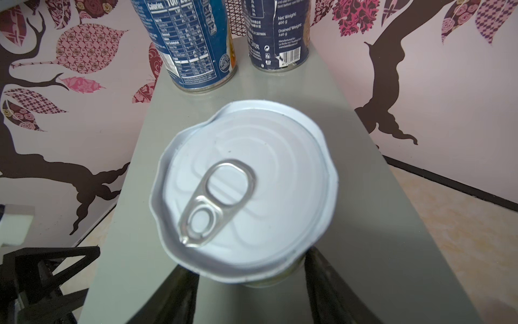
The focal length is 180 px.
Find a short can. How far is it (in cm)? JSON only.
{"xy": [187, 28], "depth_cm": 16.0}
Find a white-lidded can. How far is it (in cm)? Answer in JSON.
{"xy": [259, 147], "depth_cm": 8.2}
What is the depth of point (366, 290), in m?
0.094
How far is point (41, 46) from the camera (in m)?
0.370
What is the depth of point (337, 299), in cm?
6.2
